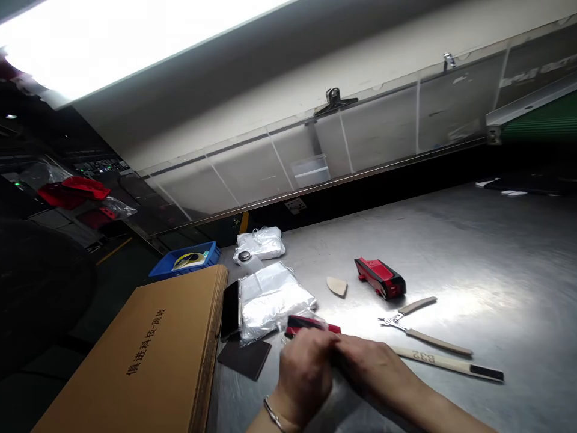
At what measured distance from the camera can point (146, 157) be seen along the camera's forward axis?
1.874 feet

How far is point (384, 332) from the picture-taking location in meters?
0.376

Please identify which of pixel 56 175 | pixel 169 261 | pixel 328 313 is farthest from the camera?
pixel 169 261

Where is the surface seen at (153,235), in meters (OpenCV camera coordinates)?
(-0.574, 0.104, 0.733)

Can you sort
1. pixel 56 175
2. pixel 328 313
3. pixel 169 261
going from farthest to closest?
pixel 169 261
pixel 56 175
pixel 328 313

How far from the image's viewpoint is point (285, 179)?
2.248 feet

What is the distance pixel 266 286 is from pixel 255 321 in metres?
0.109

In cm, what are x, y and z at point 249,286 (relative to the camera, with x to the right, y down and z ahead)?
(-11.3, 26.3, 52.4)

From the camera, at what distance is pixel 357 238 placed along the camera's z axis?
665mm

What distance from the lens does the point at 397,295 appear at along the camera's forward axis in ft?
1.411

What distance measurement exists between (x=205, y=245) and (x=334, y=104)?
2.585 ft

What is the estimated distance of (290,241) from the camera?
72.7 cm

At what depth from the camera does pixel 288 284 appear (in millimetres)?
502

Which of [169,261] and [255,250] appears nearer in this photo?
[255,250]

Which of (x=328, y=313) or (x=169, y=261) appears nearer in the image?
(x=328, y=313)

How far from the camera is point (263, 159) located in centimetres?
62.8

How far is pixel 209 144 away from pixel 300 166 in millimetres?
306

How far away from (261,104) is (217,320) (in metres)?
0.801

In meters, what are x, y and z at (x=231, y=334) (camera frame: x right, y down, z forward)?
(-0.129, 0.351, 0.407)

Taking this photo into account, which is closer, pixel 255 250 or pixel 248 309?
pixel 248 309

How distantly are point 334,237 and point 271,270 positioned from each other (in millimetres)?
279

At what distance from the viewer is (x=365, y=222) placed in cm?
73.4

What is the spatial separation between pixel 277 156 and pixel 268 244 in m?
0.396
